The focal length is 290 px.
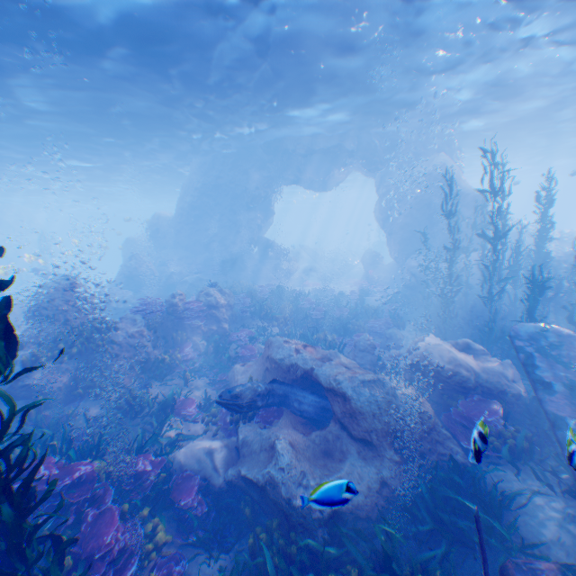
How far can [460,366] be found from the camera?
28.0ft

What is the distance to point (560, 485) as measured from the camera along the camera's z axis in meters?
6.19

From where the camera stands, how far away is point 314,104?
53.6ft

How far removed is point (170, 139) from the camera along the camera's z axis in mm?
20203

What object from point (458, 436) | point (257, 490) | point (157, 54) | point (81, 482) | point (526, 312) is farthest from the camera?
point (157, 54)

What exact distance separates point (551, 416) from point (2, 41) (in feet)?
63.7

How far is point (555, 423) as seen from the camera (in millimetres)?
6371

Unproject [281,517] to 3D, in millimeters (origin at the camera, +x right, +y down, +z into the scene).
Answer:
(-150, 5096, 6383)

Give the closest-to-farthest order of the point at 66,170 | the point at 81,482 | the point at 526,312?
the point at 81,482 → the point at 526,312 → the point at 66,170

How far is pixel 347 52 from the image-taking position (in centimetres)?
1166

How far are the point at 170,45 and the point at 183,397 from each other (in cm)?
1260

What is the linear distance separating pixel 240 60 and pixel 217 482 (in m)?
14.8

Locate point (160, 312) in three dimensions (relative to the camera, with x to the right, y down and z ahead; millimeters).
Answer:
(-5410, 1051, 12234)

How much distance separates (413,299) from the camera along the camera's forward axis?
19.7 m

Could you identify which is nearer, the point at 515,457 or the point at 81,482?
the point at 81,482

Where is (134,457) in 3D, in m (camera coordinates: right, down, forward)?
(-3.92, 4.33, 7.35)

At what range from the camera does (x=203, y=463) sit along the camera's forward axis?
25.2 ft

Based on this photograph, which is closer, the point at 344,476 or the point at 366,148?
the point at 344,476

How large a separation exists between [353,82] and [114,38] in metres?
10.2

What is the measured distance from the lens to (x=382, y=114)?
1855cm

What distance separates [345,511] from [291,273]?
21.9m

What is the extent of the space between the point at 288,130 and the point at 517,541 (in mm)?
22118

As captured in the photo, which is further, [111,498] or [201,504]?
[201,504]
